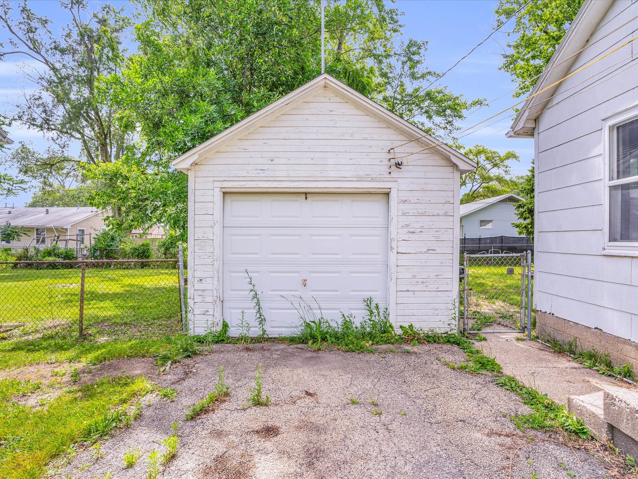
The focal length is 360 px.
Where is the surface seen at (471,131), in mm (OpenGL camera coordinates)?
(1954, 1382, -4622)

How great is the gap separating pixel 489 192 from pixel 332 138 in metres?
37.5

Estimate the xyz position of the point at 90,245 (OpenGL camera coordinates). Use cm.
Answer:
(-1141, -32, -1808)

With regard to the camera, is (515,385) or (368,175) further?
(368,175)

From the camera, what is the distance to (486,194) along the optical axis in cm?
3860

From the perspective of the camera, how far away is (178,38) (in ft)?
42.6

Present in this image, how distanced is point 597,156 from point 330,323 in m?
4.12

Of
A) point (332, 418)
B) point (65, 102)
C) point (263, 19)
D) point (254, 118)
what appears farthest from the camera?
point (65, 102)

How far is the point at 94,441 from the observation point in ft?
9.26

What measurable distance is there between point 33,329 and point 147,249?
12.7m

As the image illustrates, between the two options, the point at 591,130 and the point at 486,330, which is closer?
the point at 591,130

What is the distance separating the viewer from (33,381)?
4.04 metres

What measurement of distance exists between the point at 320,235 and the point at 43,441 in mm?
3960

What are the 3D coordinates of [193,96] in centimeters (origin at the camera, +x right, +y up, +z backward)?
(-334, 380, -964)

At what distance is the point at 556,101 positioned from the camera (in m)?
5.04

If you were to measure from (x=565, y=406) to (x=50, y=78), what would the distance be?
24356 millimetres

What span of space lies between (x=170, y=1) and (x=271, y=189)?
1122 cm

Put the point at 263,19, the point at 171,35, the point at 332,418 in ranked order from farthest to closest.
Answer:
1. the point at 171,35
2. the point at 263,19
3. the point at 332,418

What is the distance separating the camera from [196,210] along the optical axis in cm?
550

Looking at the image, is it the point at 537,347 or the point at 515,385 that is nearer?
the point at 515,385

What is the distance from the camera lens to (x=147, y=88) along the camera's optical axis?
9.58 metres

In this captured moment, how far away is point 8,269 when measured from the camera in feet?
50.4

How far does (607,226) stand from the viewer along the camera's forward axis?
410cm
